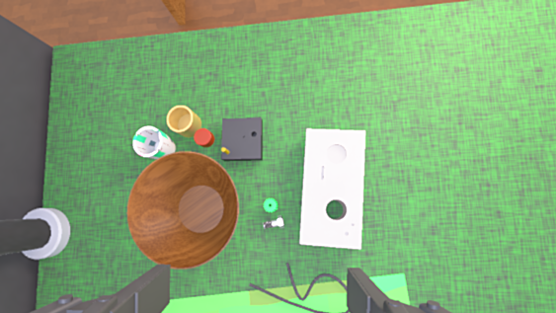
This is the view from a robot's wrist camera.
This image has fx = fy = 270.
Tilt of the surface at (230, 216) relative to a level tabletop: 58°
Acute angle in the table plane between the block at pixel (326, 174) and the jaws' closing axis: 87°
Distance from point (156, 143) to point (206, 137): 10.3 centimetres
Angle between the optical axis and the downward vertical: 13°
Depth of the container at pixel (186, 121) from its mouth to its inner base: 3.4 centimetres
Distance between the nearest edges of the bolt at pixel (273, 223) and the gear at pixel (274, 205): 0.9 centimetres
